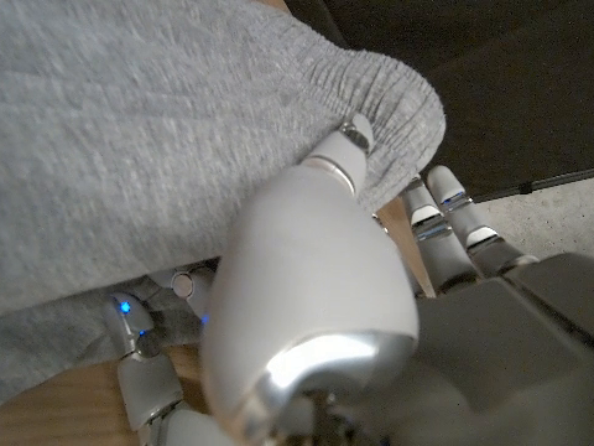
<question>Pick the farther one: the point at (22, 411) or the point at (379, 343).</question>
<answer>The point at (22, 411)</answer>
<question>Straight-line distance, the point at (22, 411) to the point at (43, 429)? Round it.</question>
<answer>Approximately 1 cm</answer>
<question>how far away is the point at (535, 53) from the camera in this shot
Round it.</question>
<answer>Approximately 37 cm</answer>
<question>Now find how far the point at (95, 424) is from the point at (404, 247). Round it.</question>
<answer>Approximately 61 cm</answer>
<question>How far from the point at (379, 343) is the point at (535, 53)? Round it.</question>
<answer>Approximately 52 cm</answer>
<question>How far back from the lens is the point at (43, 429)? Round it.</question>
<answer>Approximately 14 cm</answer>
